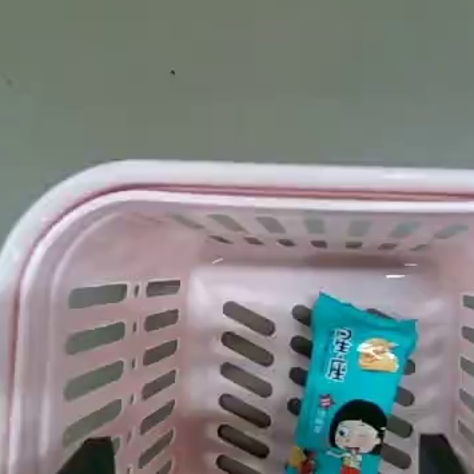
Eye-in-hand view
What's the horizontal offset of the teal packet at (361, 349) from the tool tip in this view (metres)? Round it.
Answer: Should be 0.04 m to the right.
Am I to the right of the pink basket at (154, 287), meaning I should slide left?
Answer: Yes.
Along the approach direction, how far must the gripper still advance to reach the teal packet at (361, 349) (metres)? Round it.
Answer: 0.11 m along the approach axis.
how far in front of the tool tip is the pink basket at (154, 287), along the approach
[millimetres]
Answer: 102 mm more.
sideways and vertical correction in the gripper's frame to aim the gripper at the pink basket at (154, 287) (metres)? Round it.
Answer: Move the gripper 0.06 m to the left and 0.03 m up.
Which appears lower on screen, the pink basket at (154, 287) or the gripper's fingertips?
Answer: In the 2D image, the gripper's fingertips appear lower than the pink basket at (154, 287).
